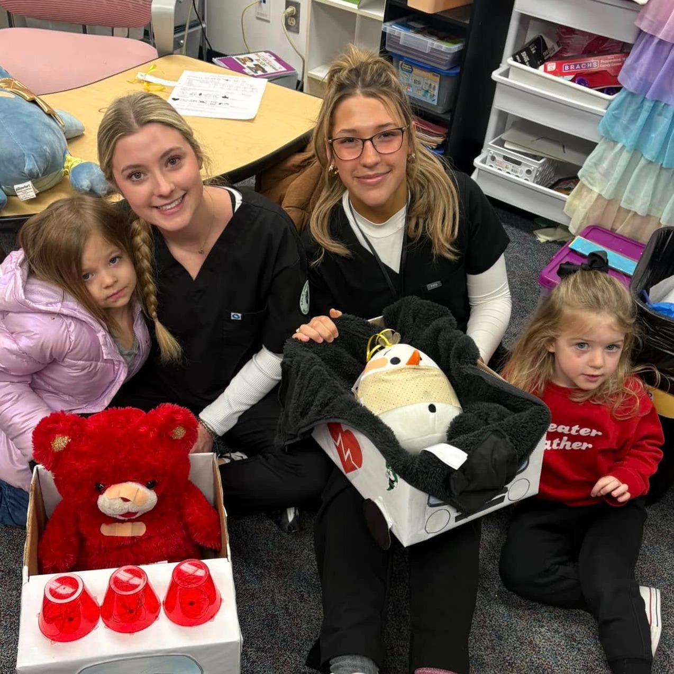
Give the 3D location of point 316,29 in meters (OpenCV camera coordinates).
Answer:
(-0.09, -1.25, 2.75)

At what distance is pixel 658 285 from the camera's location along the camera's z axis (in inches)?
60.1

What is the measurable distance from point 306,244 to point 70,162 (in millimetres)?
534

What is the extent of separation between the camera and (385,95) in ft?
4.13

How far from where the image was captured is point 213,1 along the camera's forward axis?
10.7ft

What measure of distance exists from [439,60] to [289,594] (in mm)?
1783

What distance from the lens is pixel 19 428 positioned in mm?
1177

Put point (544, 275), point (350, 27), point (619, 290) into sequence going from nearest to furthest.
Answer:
1. point (619, 290)
2. point (544, 275)
3. point (350, 27)

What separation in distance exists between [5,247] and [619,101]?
1.69m

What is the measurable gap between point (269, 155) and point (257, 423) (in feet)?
2.01

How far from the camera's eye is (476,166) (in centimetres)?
234

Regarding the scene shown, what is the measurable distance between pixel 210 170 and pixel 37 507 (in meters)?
0.76

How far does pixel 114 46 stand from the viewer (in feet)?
6.76

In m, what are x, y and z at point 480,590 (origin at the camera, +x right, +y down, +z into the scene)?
(0.28, 0.50, 1.33)

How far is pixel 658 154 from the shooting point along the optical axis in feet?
6.22

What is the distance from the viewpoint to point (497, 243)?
1.43 m

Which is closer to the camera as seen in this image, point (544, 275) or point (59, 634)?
point (59, 634)

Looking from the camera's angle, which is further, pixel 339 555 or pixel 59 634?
pixel 339 555

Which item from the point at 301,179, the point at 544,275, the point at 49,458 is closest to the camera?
the point at 49,458

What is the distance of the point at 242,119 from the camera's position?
1.68 meters

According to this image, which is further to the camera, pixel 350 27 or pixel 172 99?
pixel 350 27

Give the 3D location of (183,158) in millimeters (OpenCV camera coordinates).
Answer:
(-269, -313, 1184)

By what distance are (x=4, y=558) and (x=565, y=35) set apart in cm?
214
